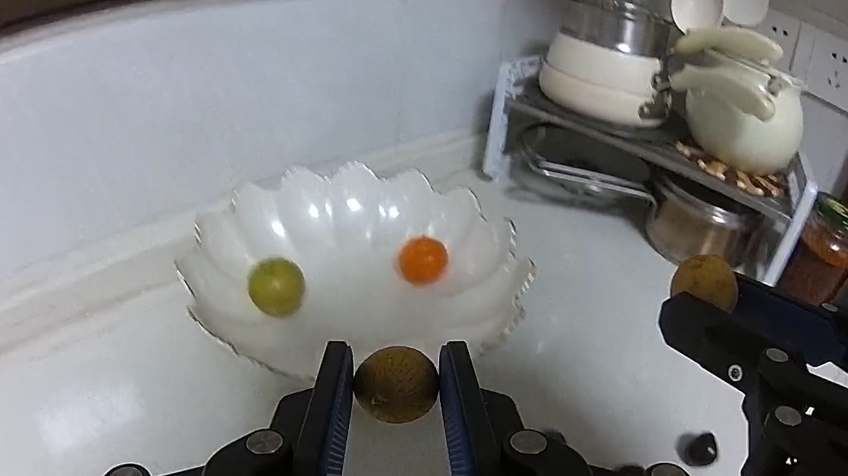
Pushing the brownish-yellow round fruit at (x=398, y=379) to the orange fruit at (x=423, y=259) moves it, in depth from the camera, farther
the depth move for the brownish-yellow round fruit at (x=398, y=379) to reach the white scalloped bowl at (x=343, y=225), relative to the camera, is farther
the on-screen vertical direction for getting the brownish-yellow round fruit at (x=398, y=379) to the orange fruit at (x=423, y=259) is up
